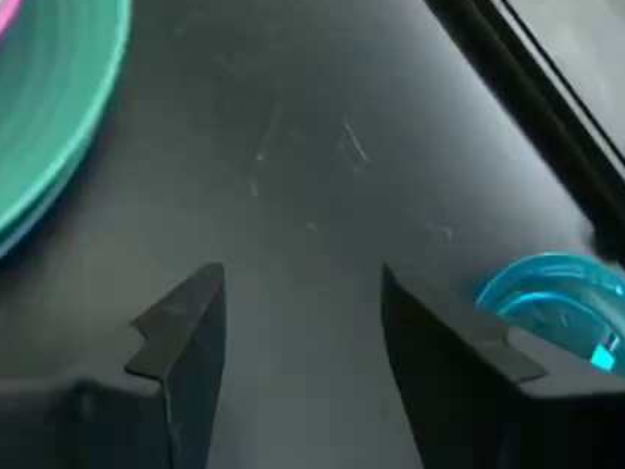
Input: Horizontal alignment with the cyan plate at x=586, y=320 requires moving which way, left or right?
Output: Right.
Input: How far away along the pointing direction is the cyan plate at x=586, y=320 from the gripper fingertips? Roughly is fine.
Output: 12 cm.
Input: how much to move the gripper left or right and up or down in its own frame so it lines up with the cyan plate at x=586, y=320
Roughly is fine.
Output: Right 16 cm, then down 9 cm.
